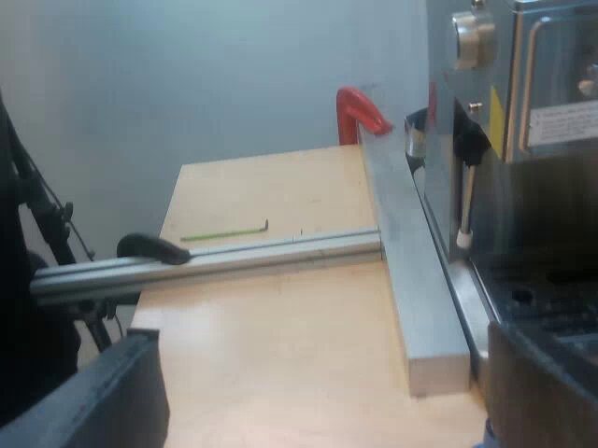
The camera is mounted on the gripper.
Estimate the camera's range to the metal bar near 410,271.
A: 1.144 meters
B: 0.130 meters
C: 0.268 meters
D: 0.554 meters
D: 0.554 meters
From where the camera stands, is the table near 280,355 or the machine near 542,94 closer?
A: the machine
B: the table
A: the machine
Could you estimate how far the spot at 207,229 is from the camera?
A: 0.492 meters
B: 0.741 meters
C: 0.327 meters
D: 1.115 meters
B: 0.741 meters
What is the distance between the camera and the spot at 5,235?
A: 0.613 meters
B: 0.127 meters
C: 0.363 meters
D: 0.215 meters
A: 0.613 meters
How far into the scene is the spot at 350,209, counting from the camera?
A: 1.476 meters
B: 0.366 meters
C: 0.734 meters
D: 2.964 meters
C: 0.734 meters
Depth reading at the spot at 393,301?
A: 0.313 meters
B: 0.105 meters
C: 0.541 meters
D: 0.181 meters
C: 0.541 meters
How far away does the spot at 438,52 sit from the point where this was shot?
A: 0.514 meters
B: 1.131 meters
C: 5.471 meters
D: 2.487 meters
A: 0.514 meters
Determine the distance from the metal bar near 410,271 to the spot at 438,52.
A: 0.418 meters
B: 0.204 meters
B: 0.204 meters
